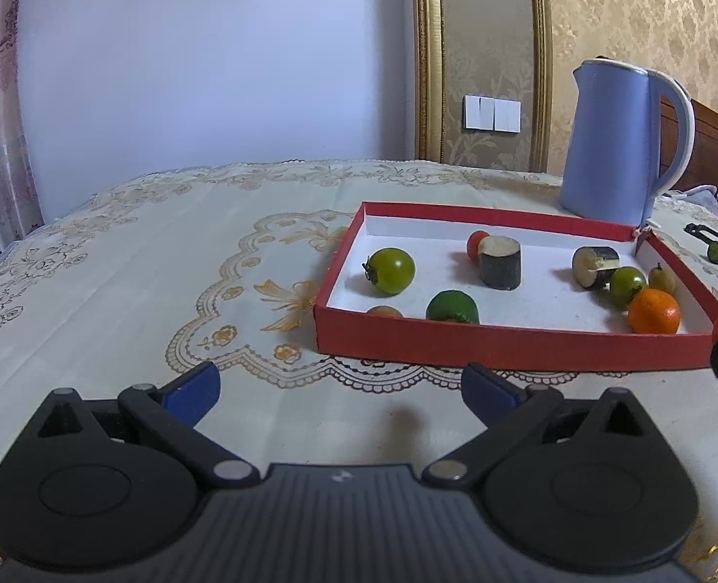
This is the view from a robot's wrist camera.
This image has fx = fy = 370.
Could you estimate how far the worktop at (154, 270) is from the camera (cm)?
30.1 centimetres
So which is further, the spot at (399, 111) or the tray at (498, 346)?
The spot at (399, 111)
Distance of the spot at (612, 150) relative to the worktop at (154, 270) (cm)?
54.8 centimetres
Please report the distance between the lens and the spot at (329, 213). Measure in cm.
41.7 centimetres
